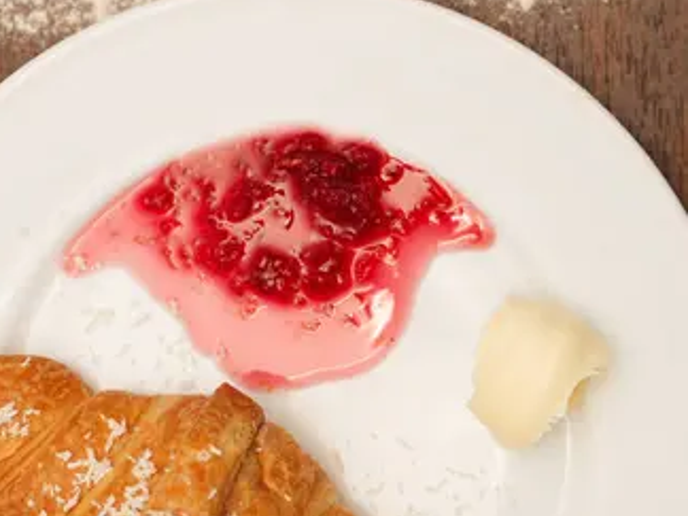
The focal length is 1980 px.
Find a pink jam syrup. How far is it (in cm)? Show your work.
Location: (285, 249)
Edges: (64, 253), (489, 241)
Apparent size = √((489 − 64)² + (253 − 241)²) = 425 px
Actual size ≈ 10.3 cm
Depth = focal length × actual size / apparent size = 1980 × 10.3 / 425 = 48.0 cm
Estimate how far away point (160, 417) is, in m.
0.462
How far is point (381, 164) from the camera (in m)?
0.480
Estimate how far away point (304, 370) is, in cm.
48.3
